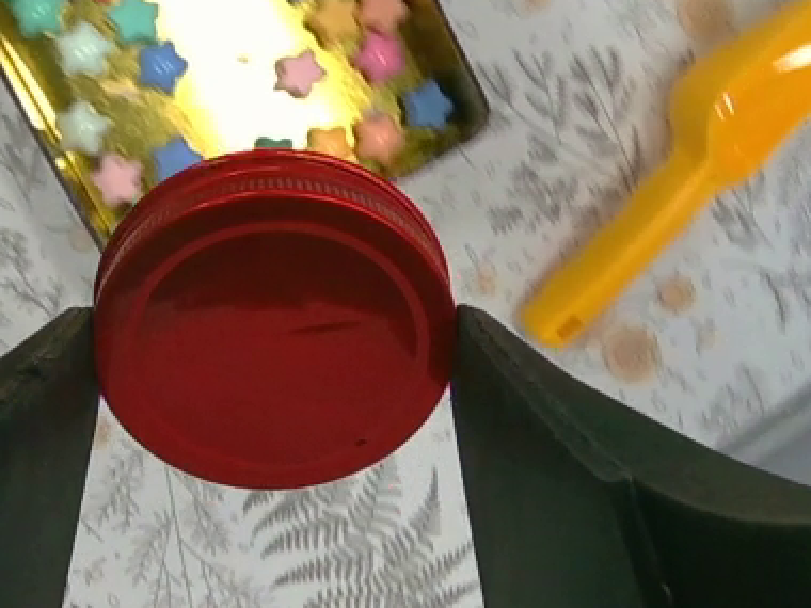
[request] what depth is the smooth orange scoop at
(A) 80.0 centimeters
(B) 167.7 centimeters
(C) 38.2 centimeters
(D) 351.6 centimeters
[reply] C
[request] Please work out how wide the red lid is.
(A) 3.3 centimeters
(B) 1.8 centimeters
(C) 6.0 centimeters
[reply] C
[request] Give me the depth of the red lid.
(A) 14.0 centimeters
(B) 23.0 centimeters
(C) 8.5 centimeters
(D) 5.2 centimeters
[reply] A
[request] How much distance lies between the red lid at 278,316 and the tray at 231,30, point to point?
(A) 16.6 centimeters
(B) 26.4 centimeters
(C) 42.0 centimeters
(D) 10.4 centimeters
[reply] B
